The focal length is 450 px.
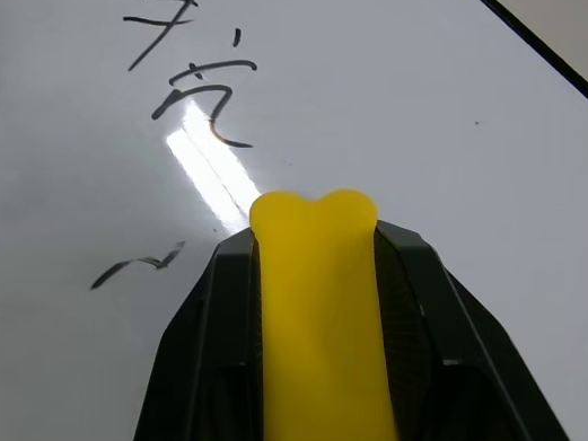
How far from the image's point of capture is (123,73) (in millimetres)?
132

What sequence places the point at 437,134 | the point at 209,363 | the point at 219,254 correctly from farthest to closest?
the point at 437,134, the point at 219,254, the point at 209,363

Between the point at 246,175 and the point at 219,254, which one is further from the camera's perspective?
the point at 246,175

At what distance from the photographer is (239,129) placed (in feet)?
0.426

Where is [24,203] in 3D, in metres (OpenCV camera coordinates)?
(-0.073, -0.005, 0.116)

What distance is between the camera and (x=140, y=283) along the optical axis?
0.113 meters

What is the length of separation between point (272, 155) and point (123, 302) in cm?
5.7

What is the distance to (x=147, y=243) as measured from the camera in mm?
117

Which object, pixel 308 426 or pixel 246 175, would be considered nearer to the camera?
pixel 308 426

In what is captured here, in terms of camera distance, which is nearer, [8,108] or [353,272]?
[353,272]

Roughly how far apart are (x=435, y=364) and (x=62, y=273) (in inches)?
3.66

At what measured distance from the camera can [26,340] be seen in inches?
4.19

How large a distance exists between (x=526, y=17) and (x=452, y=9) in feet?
0.087

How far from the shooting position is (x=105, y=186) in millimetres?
120

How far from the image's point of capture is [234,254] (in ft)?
0.277

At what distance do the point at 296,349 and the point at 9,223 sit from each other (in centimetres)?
8.6

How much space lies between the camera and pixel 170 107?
130 mm

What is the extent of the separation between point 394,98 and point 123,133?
8.2 centimetres

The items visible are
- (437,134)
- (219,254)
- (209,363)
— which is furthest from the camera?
(437,134)

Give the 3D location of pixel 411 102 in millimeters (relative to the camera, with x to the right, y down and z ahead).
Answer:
(36, -37, 138)

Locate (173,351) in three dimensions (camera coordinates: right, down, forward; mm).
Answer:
(-18, 19, 65)

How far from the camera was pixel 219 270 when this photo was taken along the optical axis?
0.261 ft

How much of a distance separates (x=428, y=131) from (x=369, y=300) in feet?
0.224
